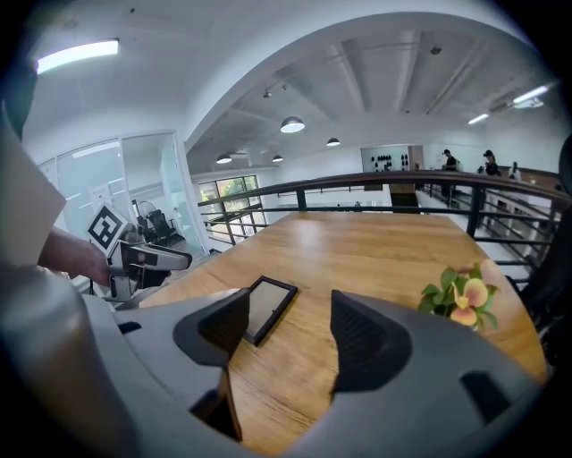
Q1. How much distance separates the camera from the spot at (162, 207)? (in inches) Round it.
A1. 129 in.

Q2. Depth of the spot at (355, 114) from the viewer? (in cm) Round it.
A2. 376 cm.

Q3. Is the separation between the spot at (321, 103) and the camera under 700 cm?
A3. Yes.

